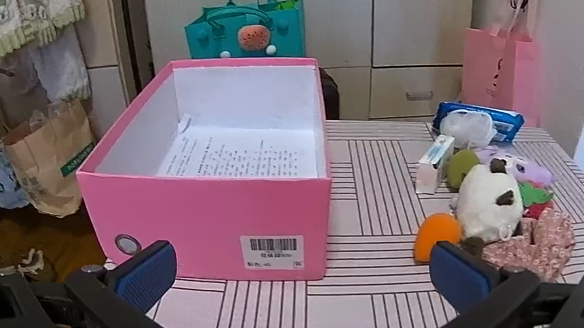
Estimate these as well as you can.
<question>Which border of the frame, left or right, lies furthest from the white plush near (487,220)? Format: JSON</question>
<answer>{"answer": "left"}</answer>
<question>If this photo were flipped horizontally, which side would the white plush be on, right or left? Format: JSON</question>
<answer>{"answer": "left"}</answer>
